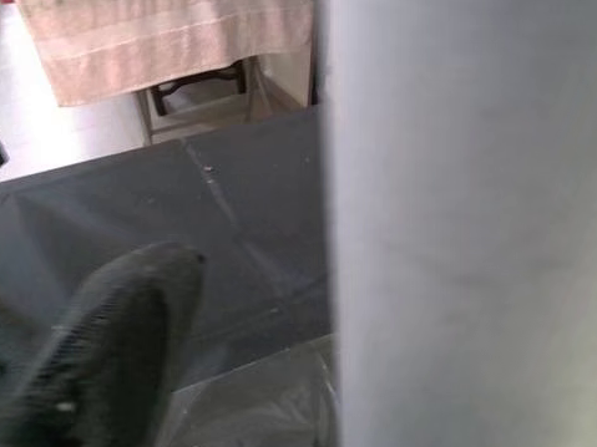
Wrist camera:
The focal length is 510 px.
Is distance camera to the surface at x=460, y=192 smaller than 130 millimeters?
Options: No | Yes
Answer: Yes
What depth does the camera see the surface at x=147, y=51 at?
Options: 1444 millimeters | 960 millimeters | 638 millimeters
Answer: 960 millimeters
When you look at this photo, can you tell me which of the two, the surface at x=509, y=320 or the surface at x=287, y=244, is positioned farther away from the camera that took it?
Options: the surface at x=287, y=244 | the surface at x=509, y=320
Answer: the surface at x=287, y=244
